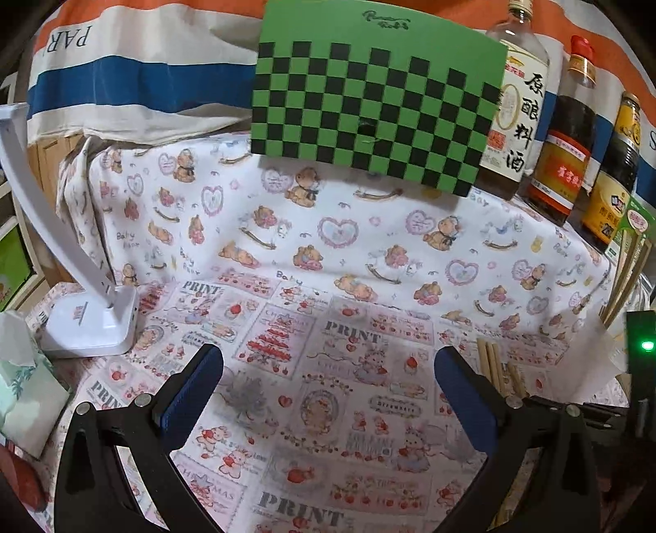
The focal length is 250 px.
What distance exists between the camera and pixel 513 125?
0.506 ft

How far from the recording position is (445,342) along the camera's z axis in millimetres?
239

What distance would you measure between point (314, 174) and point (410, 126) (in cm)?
8.9

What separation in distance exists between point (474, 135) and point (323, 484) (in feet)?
0.843

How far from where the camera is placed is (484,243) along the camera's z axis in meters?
0.206

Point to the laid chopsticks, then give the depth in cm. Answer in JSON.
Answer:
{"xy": [494, 365], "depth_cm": 21.3}

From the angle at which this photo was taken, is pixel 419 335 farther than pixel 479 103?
Yes

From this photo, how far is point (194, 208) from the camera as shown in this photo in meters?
0.238

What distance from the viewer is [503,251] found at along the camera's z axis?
0.206 metres

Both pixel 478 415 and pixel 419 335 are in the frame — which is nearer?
pixel 478 415

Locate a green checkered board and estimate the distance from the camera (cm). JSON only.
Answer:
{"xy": [373, 103], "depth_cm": 13.8}

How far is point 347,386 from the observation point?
188 millimetres

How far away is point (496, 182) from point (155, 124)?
360 millimetres

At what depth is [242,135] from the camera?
0.722 feet

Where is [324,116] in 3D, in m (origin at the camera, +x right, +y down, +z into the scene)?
(-0.001, -0.108, 0.150)

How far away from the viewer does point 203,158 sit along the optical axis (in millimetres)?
204

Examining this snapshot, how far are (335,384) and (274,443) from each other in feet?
0.228

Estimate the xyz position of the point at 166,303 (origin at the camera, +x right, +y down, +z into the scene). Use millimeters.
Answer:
(-185, 35, 248)

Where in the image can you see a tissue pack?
[25, 386]

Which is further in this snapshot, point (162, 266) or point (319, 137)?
point (162, 266)
